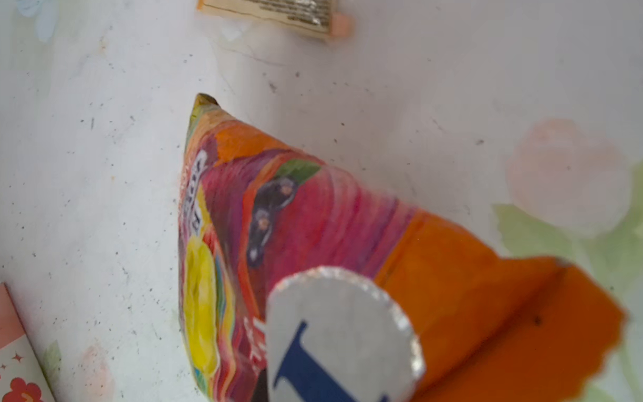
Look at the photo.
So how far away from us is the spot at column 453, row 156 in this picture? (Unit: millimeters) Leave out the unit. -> 169
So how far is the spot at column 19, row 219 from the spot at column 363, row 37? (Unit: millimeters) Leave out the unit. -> 351
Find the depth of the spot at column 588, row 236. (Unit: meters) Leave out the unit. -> 0.150
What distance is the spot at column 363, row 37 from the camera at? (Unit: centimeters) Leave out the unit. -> 18.6
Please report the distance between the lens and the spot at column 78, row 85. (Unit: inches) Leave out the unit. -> 11.1
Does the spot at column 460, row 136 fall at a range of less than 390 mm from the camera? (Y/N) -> Y
